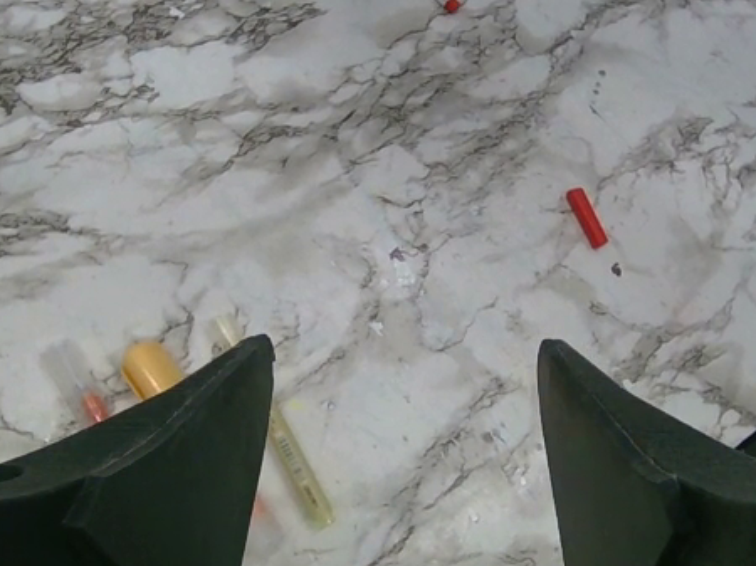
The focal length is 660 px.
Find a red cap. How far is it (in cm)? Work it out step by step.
Location: (587, 217)
Endpoints: (572, 188), (600, 245)
Span in pixels = sqrt((600 - 572)^2 + (245 - 188)^2) = 64 px
Real span ≈ 4.2 cm
Distance = focal length * real span / span in pixels = 660 * 4.2 / 64 = 43.3 cm
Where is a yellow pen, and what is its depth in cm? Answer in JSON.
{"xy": [294, 466], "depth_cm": 33.4}
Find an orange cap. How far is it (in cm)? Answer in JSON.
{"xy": [150, 366], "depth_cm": 31.0}
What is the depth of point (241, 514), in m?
0.122
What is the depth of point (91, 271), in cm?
33.3
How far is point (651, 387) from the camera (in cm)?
42.3
